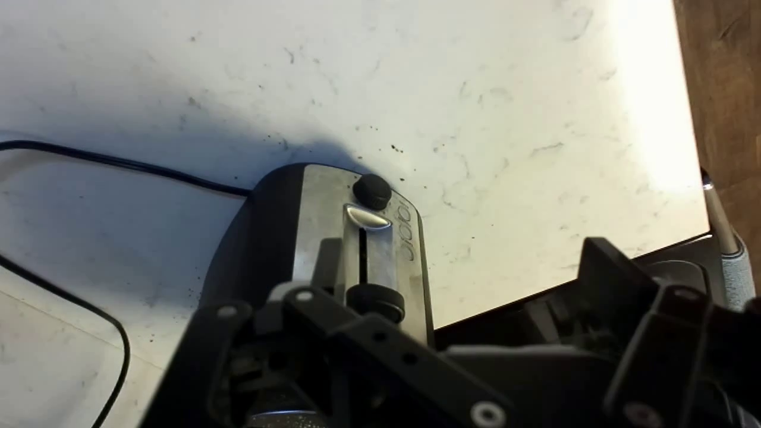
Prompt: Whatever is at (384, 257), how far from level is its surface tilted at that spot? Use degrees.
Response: About 88°

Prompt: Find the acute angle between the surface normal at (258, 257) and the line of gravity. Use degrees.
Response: About 86°

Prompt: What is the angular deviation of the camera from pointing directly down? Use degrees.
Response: About 43°

